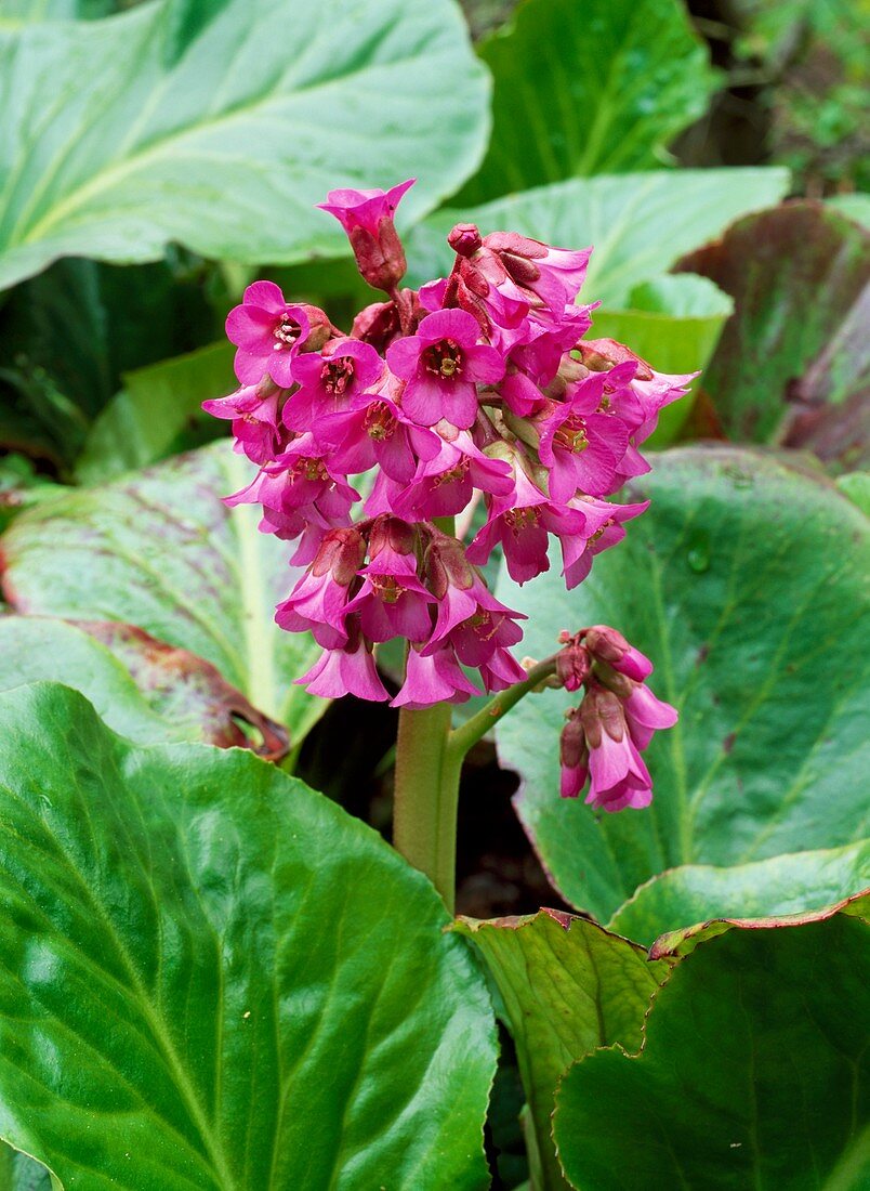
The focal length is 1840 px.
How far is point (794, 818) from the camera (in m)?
0.455
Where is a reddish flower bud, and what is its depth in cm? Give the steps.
Position in the image: (371, 231)
Edge pixels: (357, 191), (392, 289)
Size in the image = √((392 − 357)² + (289 − 191)²) = 104 px
Physical size ≈ 1.9 cm
Distance from the camera = focal length × physical size / size in the image = 1840 × 1.9 / 104 = 33.6 cm
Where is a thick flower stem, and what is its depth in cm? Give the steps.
Position in the image: (440, 781)
Edge pixels: (409, 861), (548, 658)
Size in the image = √((548 − 409)² + (861 − 658)²) = 246 px
Physical size ≈ 5.1 cm
Distance from the camera = focal length × physical size / size in the image = 1840 × 5.1 / 246 = 38.1 cm
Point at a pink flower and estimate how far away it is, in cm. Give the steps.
Position in the image: (377, 439)
Edge pixels: (313, 427), (438, 450)
Size in the image = √((438 − 313)² + (450 − 427)²) = 127 px
Physical size ≈ 2.2 cm
Distance from the camera = focal length × physical size / size in the image = 1840 × 2.2 / 127 = 31.9 cm
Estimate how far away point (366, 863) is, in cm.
38.0
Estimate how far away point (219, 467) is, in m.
0.554
